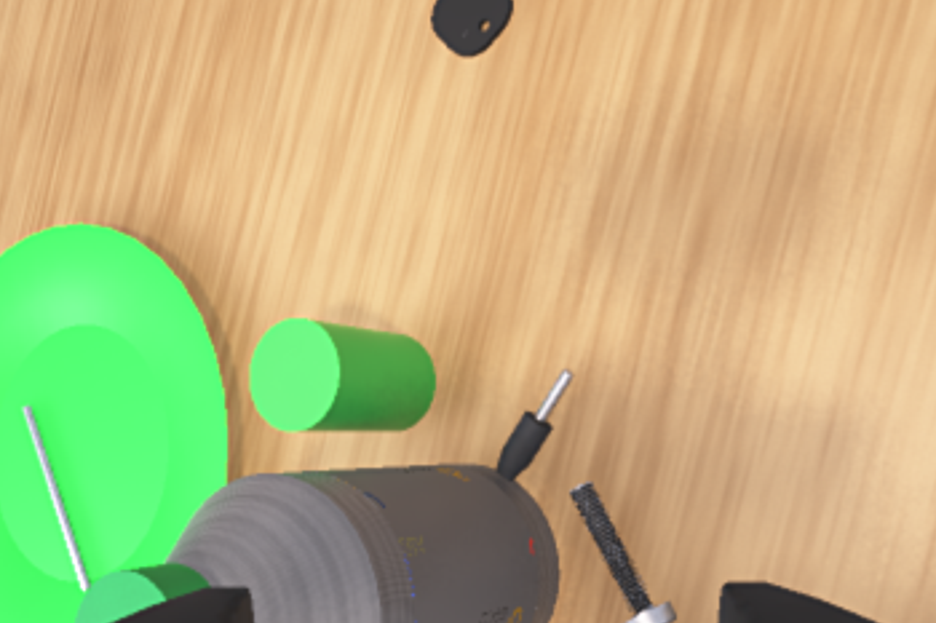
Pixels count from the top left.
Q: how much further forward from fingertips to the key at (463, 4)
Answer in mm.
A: roughly 240 millimetres
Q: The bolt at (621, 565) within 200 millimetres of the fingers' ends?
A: yes
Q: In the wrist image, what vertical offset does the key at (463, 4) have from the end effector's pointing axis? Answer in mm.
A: 69 millimetres up
